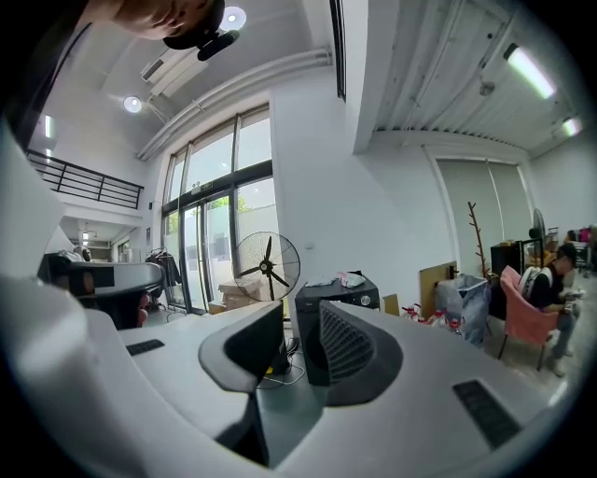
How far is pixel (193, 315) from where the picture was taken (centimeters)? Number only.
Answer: 289.8
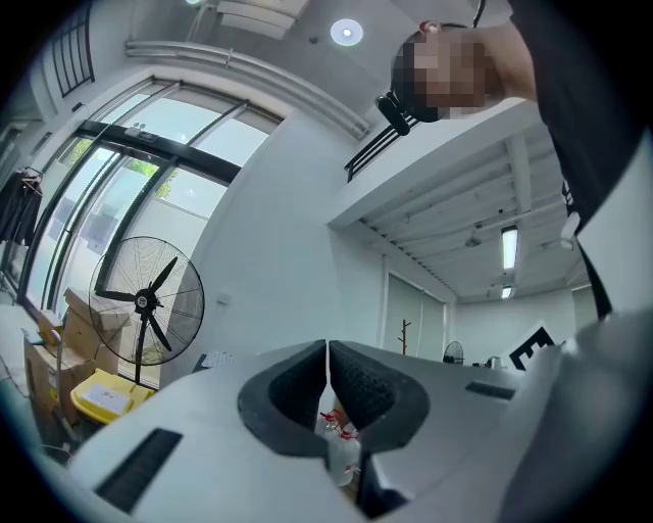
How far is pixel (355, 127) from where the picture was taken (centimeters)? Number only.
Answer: 306.2
